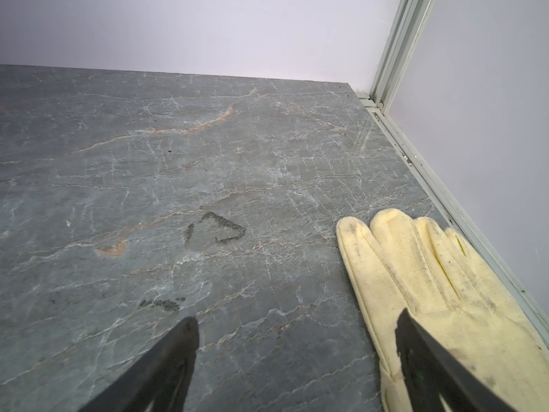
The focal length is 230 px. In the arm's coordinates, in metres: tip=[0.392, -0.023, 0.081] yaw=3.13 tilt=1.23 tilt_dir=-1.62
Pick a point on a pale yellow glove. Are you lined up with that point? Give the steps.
Pale yellow glove: pixel (413, 266)
Going straight down, the gripper lands at: (283, 367)
Gap right in the image ≈ 0.103 m
Gap up in the image ≈ 0.063 m
Image right, in the arm's axes = (cos(yaw), sin(yaw)) = (cos(3.13), sin(3.13)) = (-1.000, 0.012)
Image up, in the arm's axes = (-sin(yaw), cos(yaw)) = (-0.012, -1.000)
Move = gap right × image right + gap up × image up = 0.103 × (-1.000, 0.012) + 0.063 × (-0.012, -1.000) = (-0.104, -0.062) m
Target = tip + move = (0.392, -0.023) + (-0.104, -0.062) = (0.288, -0.085) m
Length of the move = √((-0.104)² + (-0.062)²) = 0.121 m
Lined up (within 0.02 m)? 0.121 ≥ 0.02, so no
